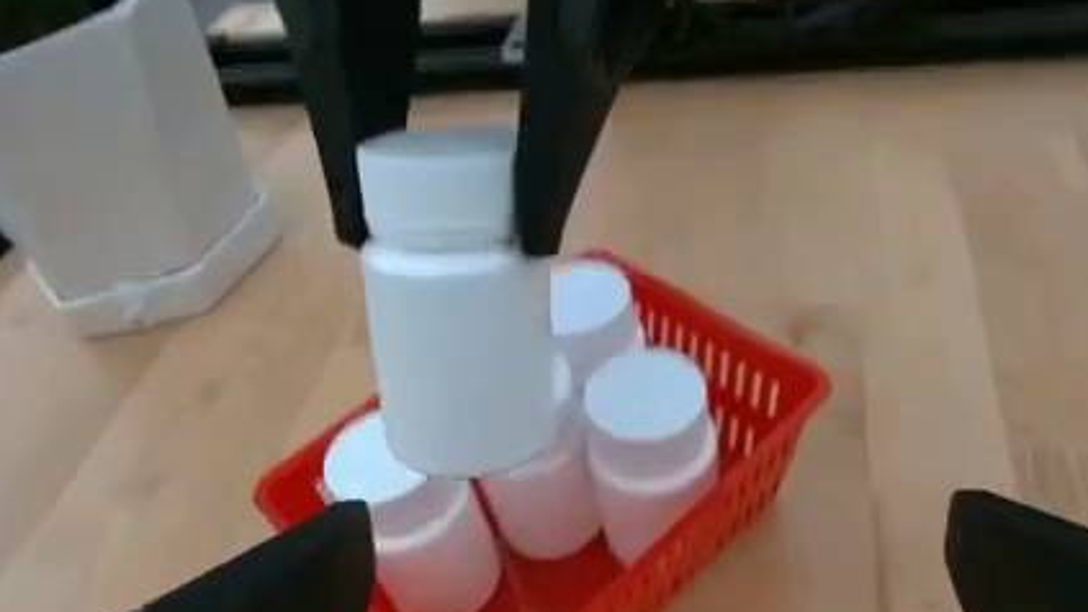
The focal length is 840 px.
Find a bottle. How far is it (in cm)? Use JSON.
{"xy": [453, 286], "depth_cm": 16.2}
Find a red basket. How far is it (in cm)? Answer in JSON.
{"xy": [556, 597], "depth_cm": 27.8}
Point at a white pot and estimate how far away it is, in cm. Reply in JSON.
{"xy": [75, 135], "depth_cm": 35.1}
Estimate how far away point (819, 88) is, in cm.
48.1
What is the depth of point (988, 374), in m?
0.317
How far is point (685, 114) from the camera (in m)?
0.484
